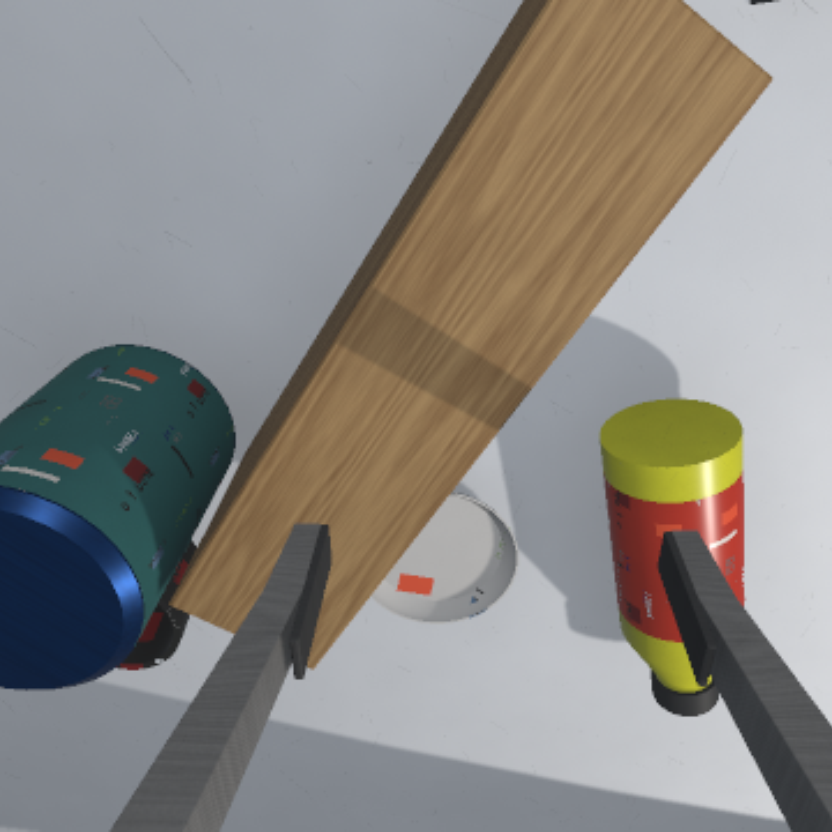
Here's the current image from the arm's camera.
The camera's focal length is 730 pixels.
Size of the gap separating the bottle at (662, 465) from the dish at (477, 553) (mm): 41 millimetres
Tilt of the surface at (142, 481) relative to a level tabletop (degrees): 90 degrees
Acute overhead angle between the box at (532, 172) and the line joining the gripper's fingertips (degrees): 57 degrees
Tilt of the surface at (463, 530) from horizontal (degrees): 0 degrees
